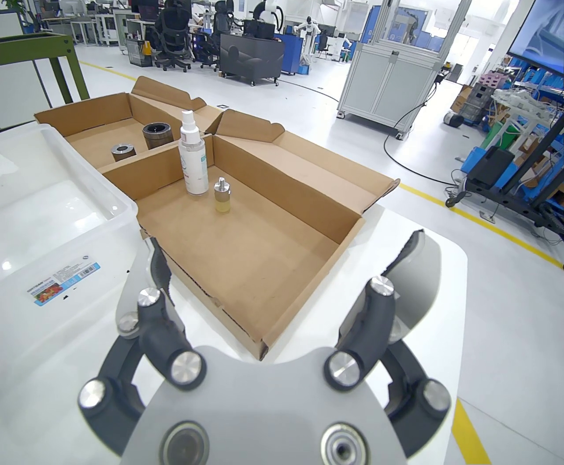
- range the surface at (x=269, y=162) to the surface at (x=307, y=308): 24 cm
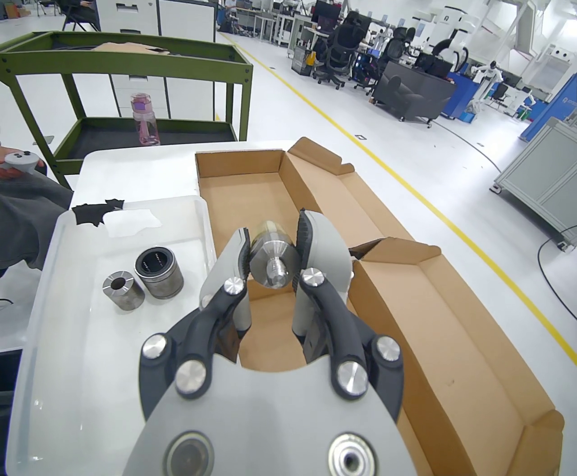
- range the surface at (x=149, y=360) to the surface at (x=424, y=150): 328 cm
